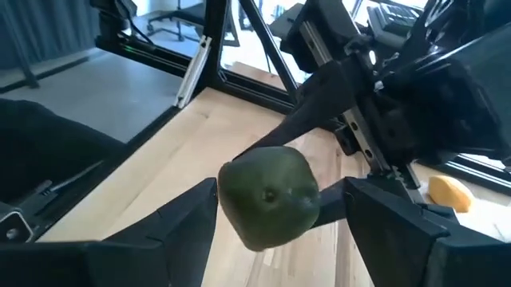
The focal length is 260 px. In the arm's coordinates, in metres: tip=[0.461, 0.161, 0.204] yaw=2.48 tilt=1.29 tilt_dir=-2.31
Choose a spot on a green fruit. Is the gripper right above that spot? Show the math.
Green fruit: pixel (268, 192)
Going straight down, the gripper lands at: (285, 187)
Gap right in the image ≈ -0.006 m
Gap up in the image ≈ -0.004 m
Image right, in the arm's axes = (cos(yaw), sin(yaw)) = (cos(2.48), sin(2.48)) = (-0.789, 0.614)
Image up, in the arm's axes = (-sin(yaw), cos(yaw)) = (-0.614, -0.789)
Move = gap right × image right + gap up × image up = -0.006 × (-0.789, 0.614) + (-0.004) × (-0.614, -0.789) = (0.007, -0.001) m
New position = tip + move = (0.461, 0.161) + (0.007, -0.001) = (0.468, 0.160) m
Distance to move = √(0.007² + (-0.001)²) = 0.007 m
Lined up (within 0.02 m)? 0.007 < 0.02, so yes
